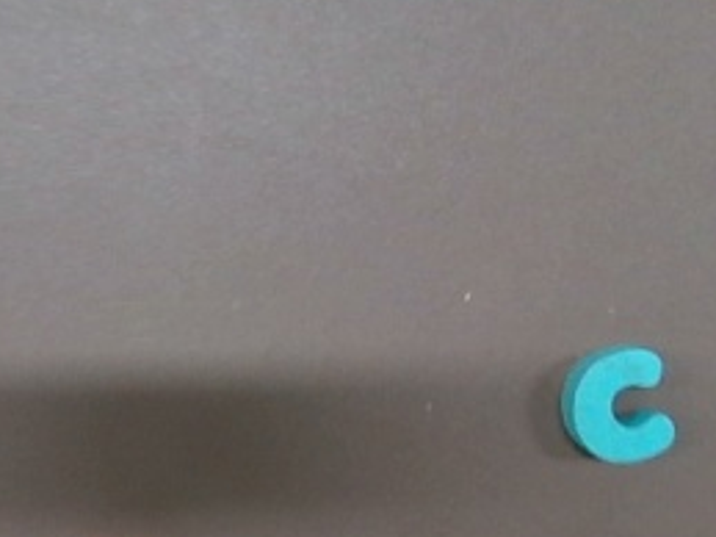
Is the gap between the camera and the point at (294, 211) smaller than 150 mm?
A) Yes B) No
Answer: B
what is distance of the point at (639, 37) to the camera
A) 506 mm B) 246 mm
Answer: B
Quick one: depth of the point at (158, 405)?
A) 429 mm B) 808 mm C) 228 mm D) 121 mm
Answer: C
How far does the camera sit from the point at (153, 150)?
A) 347 mm B) 226 mm
Answer: B
Let me check the distance from the point at (601, 87) to the point at (158, 405).
A) 117 mm B) 58 mm
Answer: A
how far away is the point at (172, 123) from the point at (153, 150)
(in mm)
Answer: 7 mm.
Determine the distance from the point at (294, 211) to the point at (639, 37).
A) 83 mm B) 40 mm
Answer: A
distance camera the point at (562, 48)
A) 243 mm B) 147 mm
Answer: A
